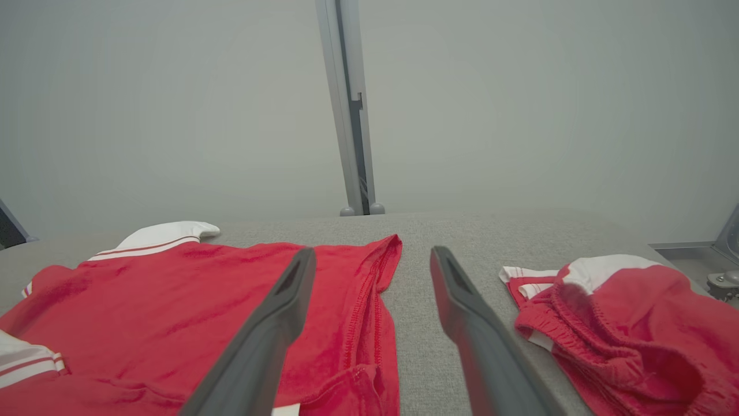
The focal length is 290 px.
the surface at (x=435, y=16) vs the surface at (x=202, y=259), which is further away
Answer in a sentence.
That would be the surface at (x=435, y=16).

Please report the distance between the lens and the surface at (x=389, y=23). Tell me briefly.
Roughly 527mm from the viewpoint.

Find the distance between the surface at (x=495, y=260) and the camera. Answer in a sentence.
I'd say 303mm.

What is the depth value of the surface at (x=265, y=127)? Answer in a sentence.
The surface at (x=265, y=127) sits about 633mm away.

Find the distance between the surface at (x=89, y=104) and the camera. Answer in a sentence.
The camera is 609mm from the surface at (x=89, y=104).

